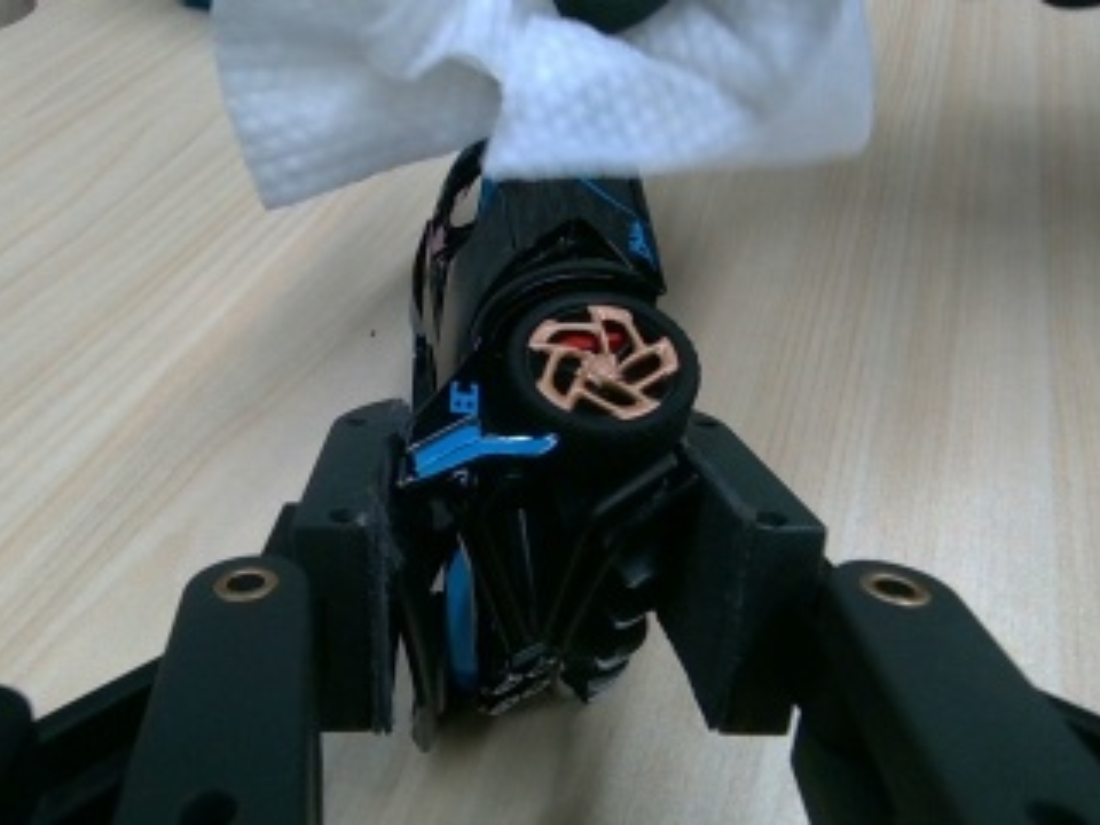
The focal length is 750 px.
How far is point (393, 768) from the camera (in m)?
0.116
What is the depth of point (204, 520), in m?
0.148
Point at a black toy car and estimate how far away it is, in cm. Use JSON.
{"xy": [555, 369], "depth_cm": 8.3}
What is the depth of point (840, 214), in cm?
20.4
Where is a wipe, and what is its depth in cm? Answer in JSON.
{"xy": [369, 84], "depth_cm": 12.0}
